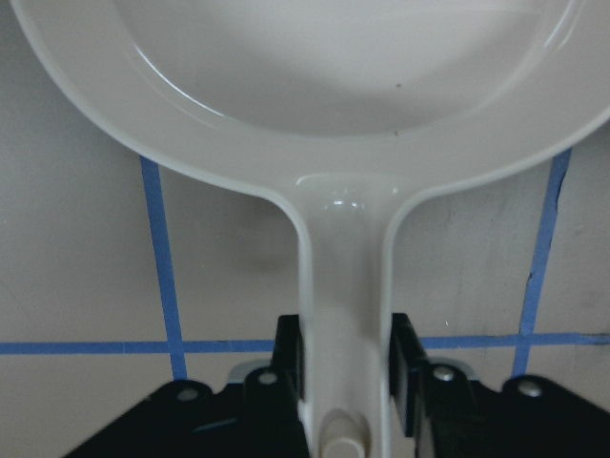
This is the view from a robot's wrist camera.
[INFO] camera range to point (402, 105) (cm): 19.2
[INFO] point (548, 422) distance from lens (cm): 9.4
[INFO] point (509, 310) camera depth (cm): 30.0
